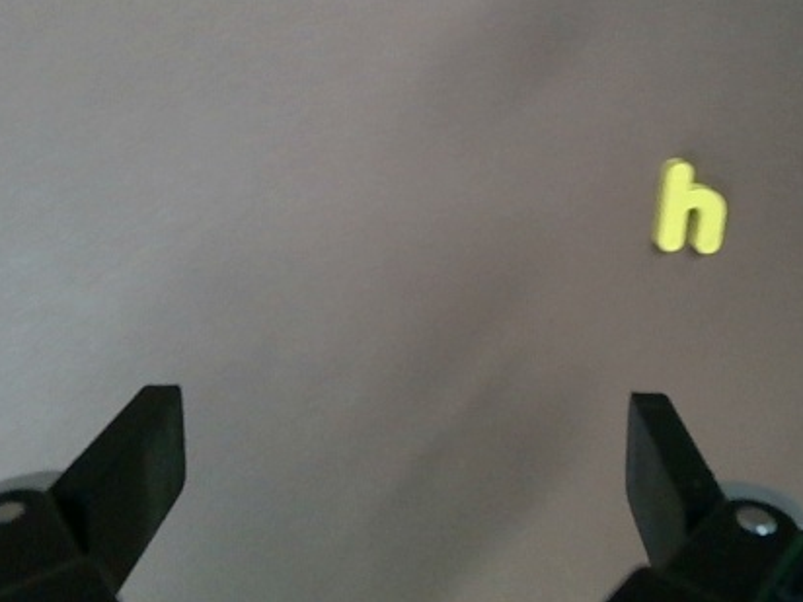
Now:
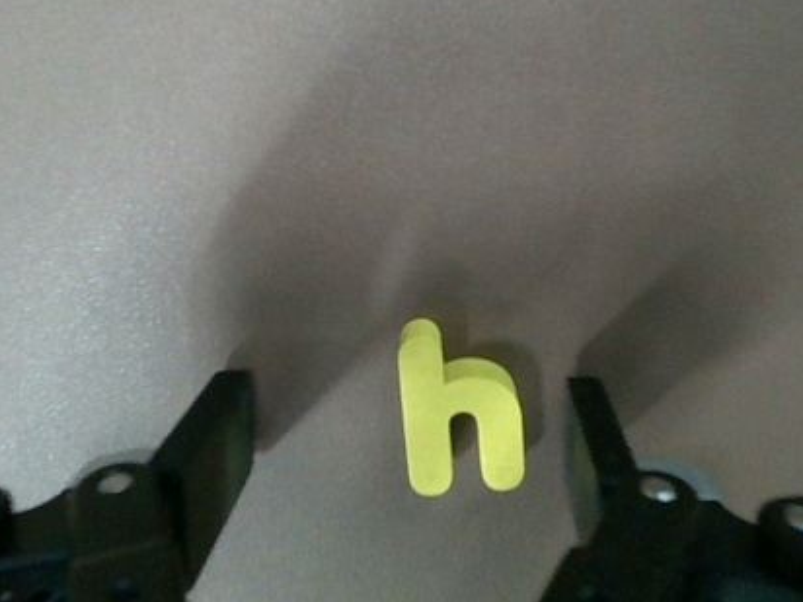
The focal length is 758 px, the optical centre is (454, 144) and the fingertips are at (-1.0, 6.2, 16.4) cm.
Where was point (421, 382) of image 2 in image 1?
[678, 188]
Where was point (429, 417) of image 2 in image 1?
[675, 207]
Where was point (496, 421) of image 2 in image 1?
[711, 214]
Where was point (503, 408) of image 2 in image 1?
[717, 207]
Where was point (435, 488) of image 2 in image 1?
[674, 246]
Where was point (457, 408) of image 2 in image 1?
[691, 204]
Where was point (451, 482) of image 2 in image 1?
[682, 245]
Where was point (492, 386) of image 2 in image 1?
[712, 196]
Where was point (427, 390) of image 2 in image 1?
[677, 194]
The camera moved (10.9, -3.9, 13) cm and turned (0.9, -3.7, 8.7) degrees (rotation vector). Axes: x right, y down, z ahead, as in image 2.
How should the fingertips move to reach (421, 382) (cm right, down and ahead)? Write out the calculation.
Same point in image 1: (678, 188)
Lens distortion: small
With the camera's turn undone = (678, 188) rotated by (-0.9, 3.7, -8.7) degrees = (737, 162)
Shift in x = 737 - 421 = 316 px
Pixels from centre = 737 - 454 = 283 px
Depth = (focal length * move right - pixels from centre * move ahead) / shift = (758 * 10.9 - 283 * 13) / 316 = (8262.2 - 3679) / 316 = 4583.2 / 316 = 14.5 cm
Right of the camera = (x - centre x) * depth / focal length = (421 - 454) * 14.5 / 758 = -0.6 cm
Down from the camera = (y - centre y) * depth / focal length = (382 - 144) * 14.5 / 758 = 4.6 cm
Offset = (right, down, depth) - fingertips = (-0.6, 4.6, 14.5) - (-1.0, 6.2, 16.4) = (0.4, -1.6, -1.9) cm
Between the fingers? no
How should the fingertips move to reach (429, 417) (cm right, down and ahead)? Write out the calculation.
Same point in image 1: (675, 207)
Lens distortion: small
With the camera's turn undone = (675, 207) rotated by (-0.9, 3.7, -8.7) degrees = (737, 182)
Shift in x = 737 - 429 = 308 px
Pixels from centre = 737 - 454 = 283 px
Depth = (focal length * move right - pixels from centre * move ahead) / shift = (758 * 10.9 - 283 * 13) / 308 = (8262.2 - 3679) / 308 = 4583.2 / 308 = 14.9 cm
Right of the camera = (x - centre x) * depth / focal length = (429 - 454) * 14.9 / 758 = -0.5 cm
Down from the camera = (y - centre y) * depth / focal length = (417 - 144) * 14.9 / 758 = 5.4 cm
Offset = (right, down, depth) - fingertips = (-0.5, 5.4, 14.9) - (-1.0, 6.2, 16.4) = (0.5, -0.8, -1.5) cm
Between the fingers? yes
